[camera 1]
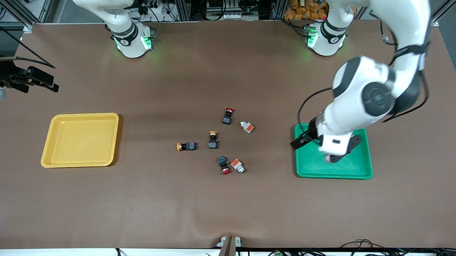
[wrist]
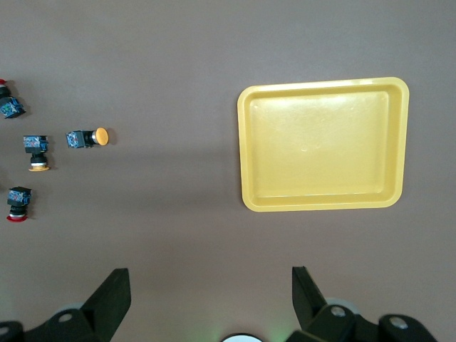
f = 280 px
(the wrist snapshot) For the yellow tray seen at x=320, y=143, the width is 335 mm.
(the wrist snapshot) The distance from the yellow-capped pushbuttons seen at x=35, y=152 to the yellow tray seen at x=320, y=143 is 623 mm.
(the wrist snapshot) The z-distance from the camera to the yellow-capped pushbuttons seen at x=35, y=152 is 604 mm.
